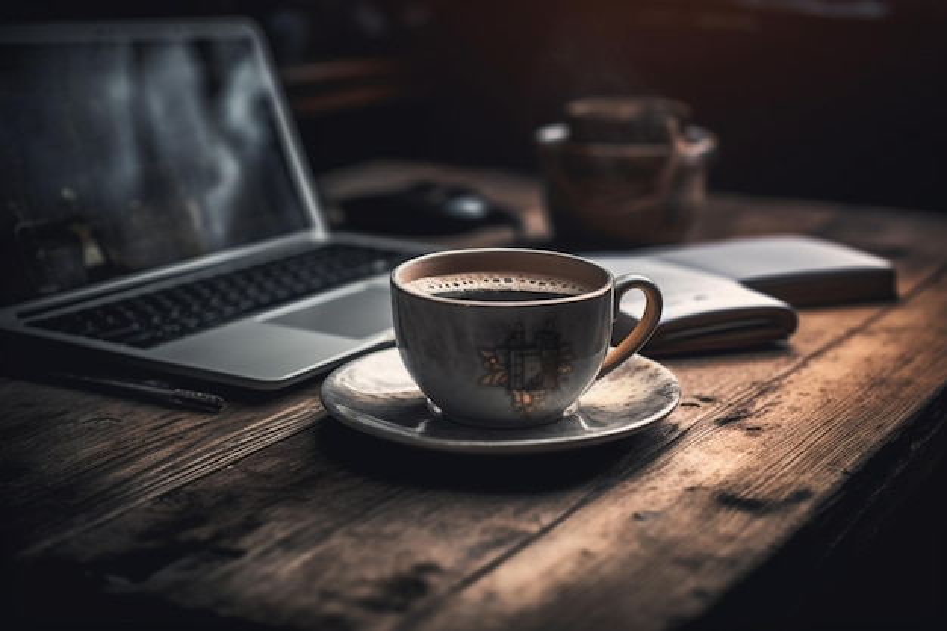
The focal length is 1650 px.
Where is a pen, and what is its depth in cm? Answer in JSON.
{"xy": [150, 391], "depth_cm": 77.8}
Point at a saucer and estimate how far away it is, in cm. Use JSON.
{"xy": [415, 424], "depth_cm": 72.0}
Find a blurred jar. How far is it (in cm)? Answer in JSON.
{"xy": [624, 171], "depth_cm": 107.5}
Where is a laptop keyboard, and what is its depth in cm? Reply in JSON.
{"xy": [221, 295], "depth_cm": 90.0}
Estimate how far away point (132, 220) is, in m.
0.945
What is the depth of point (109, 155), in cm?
94.6
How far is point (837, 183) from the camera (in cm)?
150.1
